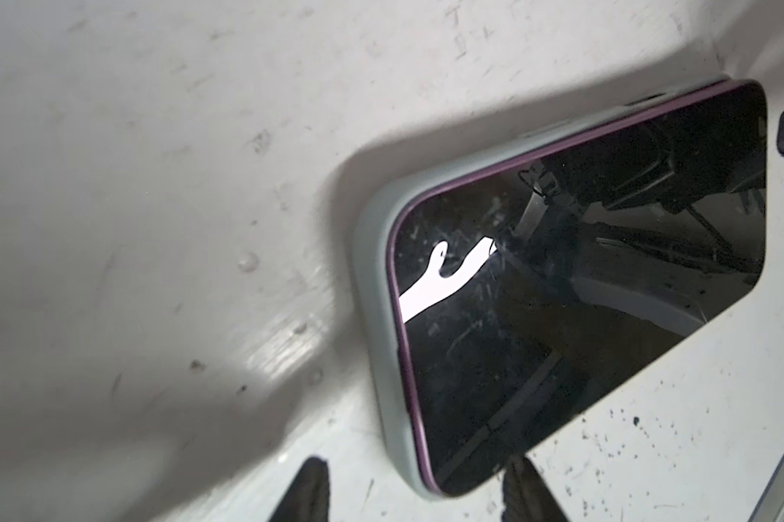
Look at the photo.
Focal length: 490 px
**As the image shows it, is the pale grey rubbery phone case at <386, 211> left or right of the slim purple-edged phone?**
left

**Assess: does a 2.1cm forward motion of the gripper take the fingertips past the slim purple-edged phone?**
nope

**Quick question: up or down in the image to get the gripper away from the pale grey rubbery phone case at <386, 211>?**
down

